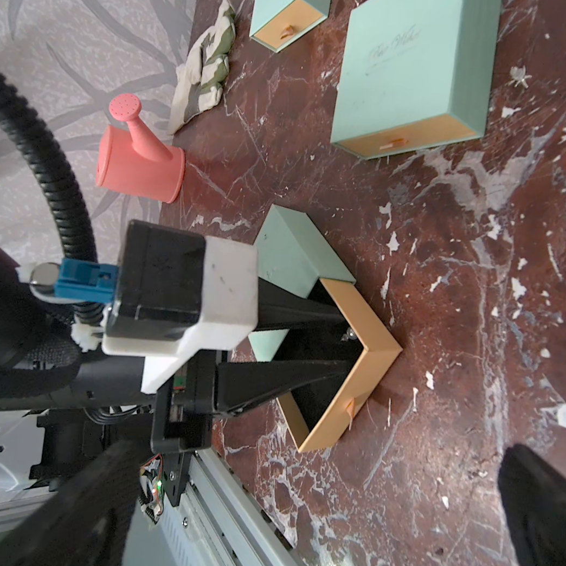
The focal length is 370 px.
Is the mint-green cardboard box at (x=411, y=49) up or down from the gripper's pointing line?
It's up.
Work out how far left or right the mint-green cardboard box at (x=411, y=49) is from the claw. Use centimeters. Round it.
5 cm right, approximately.
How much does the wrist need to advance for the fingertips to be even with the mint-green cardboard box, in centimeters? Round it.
About 17 cm, forward only.
